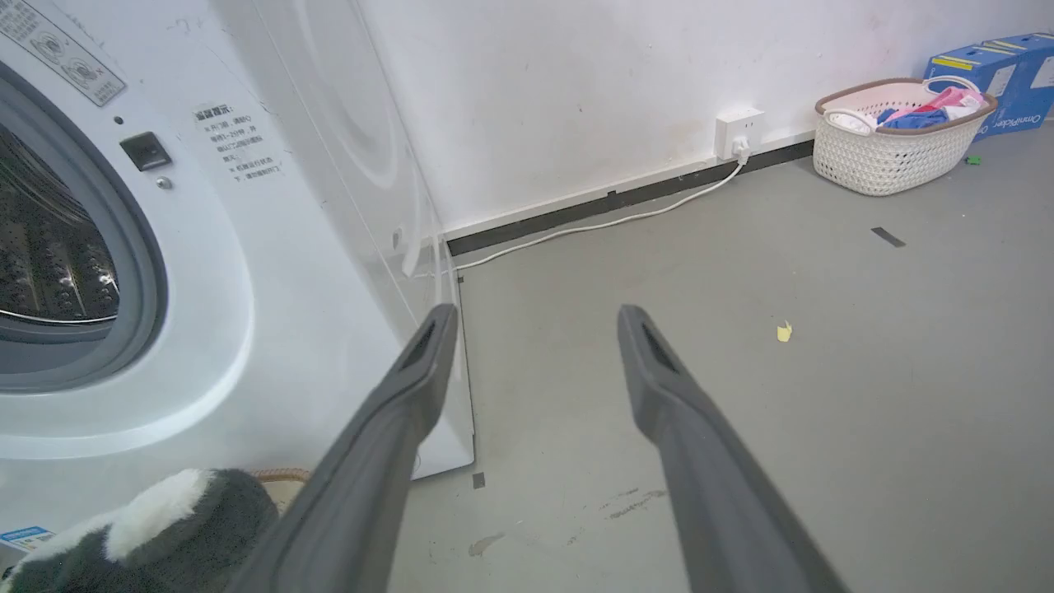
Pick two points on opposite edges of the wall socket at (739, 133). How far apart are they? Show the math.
Actual size ≈ 10.0 cm
Opposite edges: (715, 133), (761, 133)
Size in the image = 761 - 715 = 46 px
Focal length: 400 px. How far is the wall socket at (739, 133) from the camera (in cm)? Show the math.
Distance = focal length × actual size / size in the image = 400 × 10.0 / 46 = 87.0 cm
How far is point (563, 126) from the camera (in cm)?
82.3
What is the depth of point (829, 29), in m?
0.790
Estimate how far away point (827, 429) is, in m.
0.498
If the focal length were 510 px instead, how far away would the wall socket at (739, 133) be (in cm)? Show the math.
Distance = focal length × actual size / size in the image = 510 × 10.0 / 46 = 110.9 cm
